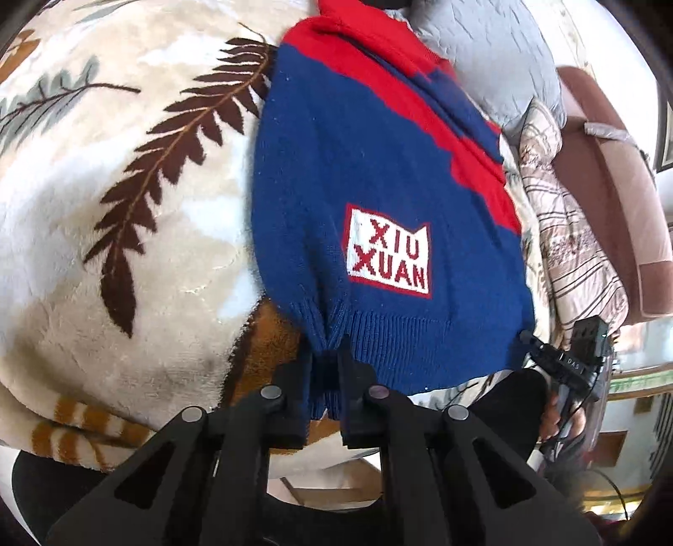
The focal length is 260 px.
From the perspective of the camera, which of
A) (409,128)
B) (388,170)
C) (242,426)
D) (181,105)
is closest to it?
(242,426)

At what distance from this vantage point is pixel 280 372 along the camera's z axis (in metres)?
0.09

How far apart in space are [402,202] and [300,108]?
3.44 inches

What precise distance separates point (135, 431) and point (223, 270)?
0.254 ft

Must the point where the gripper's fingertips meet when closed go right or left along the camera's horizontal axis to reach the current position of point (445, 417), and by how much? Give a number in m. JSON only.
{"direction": "right", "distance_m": 0.038}

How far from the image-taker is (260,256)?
105 mm

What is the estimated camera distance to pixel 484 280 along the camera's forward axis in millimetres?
204

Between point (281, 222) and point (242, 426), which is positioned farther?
point (281, 222)

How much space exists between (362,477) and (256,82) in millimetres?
712

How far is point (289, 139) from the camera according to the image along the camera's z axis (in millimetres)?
120

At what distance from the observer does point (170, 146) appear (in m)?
0.09

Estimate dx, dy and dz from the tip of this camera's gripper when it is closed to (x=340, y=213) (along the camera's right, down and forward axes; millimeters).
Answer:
(8, -66, 0)

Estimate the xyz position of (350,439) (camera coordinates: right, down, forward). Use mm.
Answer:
(8, 50, 66)

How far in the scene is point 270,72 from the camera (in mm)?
132

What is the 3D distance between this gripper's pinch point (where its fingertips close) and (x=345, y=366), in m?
0.04

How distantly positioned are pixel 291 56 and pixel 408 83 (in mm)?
152

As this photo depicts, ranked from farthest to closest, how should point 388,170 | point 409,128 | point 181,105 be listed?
1. point 409,128
2. point 388,170
3. point 181,105

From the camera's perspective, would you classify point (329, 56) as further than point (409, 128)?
No

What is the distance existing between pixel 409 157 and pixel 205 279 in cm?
16.9

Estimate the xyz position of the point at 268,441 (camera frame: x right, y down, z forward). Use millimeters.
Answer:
(-17, 50, 64)

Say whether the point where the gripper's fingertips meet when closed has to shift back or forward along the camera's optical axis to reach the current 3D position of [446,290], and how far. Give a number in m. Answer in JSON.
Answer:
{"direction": "forward", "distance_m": 0.038}

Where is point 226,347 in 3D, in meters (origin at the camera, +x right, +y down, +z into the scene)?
(-0.038, 0.029, 0.094)

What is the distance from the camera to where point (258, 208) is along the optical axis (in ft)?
0.35

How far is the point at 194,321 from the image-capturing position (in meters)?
0.09

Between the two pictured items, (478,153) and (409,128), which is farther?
(478,153)

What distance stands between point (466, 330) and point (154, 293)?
202 mm

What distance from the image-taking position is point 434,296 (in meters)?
0.16
